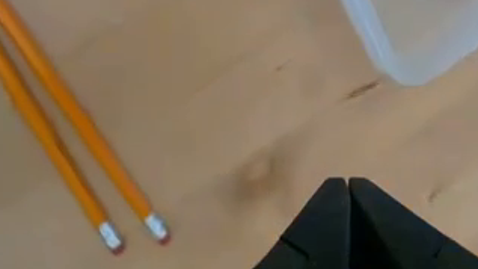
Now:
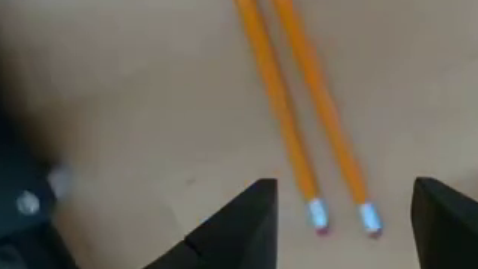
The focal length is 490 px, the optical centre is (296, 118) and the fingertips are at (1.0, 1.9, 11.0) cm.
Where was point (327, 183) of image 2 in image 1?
[112, 206]
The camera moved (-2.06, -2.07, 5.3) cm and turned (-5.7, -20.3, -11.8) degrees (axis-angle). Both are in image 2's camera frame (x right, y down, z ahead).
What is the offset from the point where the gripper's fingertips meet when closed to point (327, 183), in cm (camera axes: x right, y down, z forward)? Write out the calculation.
Same point in image 1: (112, 206)
Lens distortion: small
With the camera's turn undone = (112, 206) rotated by (5.7, 20.3, 11.8) degrees = (285, 133)
Disparity in y = 133 - 183 = -50 px
Pixels from centre = 133 - 118 = 15 px
Depth = (focal length * move down - pixels from centre * move ahead) / disparity = (490 * (-2.07) - 15 * 5.3) / (-50) = (-1014.3 - 79.5) / (-50) = -1093.8 / (-50) = 21.9 cm
Right of the camera = (x - centre x) * depth / focal length = (327 - 296) * 21.9 / 490 = 1.4 cm
Down from the camera = (y - centre y) * depth / focal length = (183 - 118) * 21.9 / 490 = 2.9 cm
From the fingertips = (right, down, depth) - fingertips = (1.4, 2.9, 21.9) - (1.0, 1.9, 11.0) = (0.4, 1.0, 10.9) cm
Is that point where the fingertips would close? no
